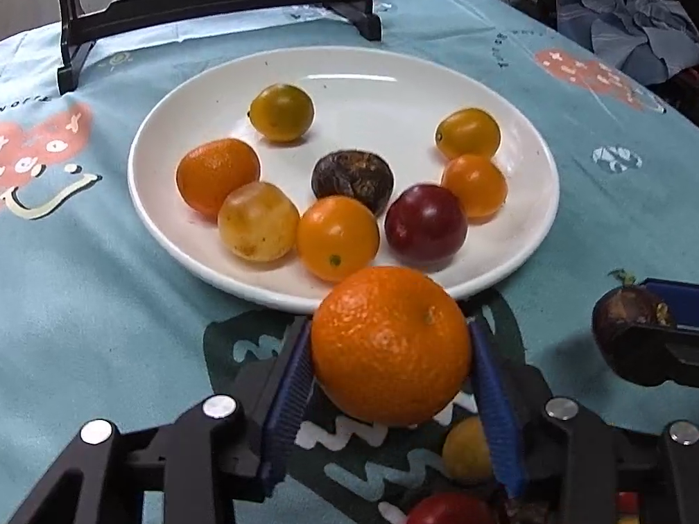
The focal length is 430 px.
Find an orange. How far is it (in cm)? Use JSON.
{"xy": [390, 336], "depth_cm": 9.9}
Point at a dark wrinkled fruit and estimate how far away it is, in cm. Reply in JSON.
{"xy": [625, 305], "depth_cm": 13.5}
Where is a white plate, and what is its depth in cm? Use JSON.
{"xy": [379, 102], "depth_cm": 32.8}
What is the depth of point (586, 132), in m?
0.330
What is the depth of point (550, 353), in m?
0.189
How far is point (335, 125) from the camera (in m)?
0.298
